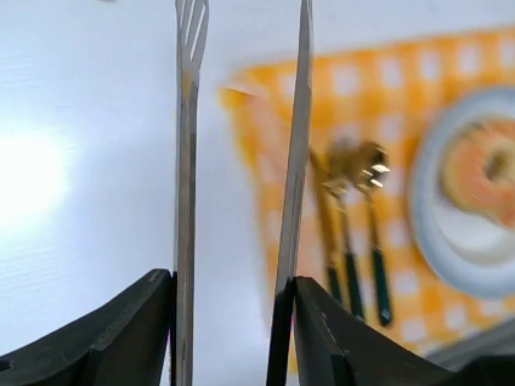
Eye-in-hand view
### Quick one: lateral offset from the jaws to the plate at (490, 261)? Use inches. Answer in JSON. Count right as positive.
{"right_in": 9.9}

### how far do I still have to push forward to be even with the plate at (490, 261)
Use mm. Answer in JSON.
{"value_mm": 203}

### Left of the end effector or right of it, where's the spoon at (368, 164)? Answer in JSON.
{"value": "right"}

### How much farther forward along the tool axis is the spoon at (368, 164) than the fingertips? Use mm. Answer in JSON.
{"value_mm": 239}

